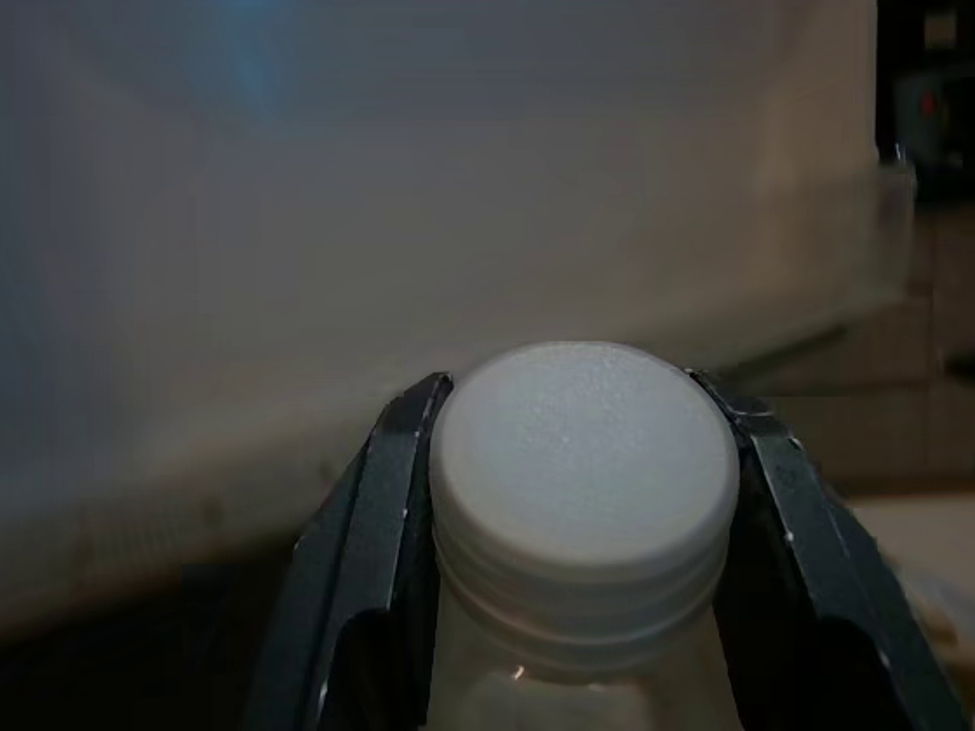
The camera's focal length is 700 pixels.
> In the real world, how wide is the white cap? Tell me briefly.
The white cap: about 3.2 cm.
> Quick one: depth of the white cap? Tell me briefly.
Maybe 7.7 cm.
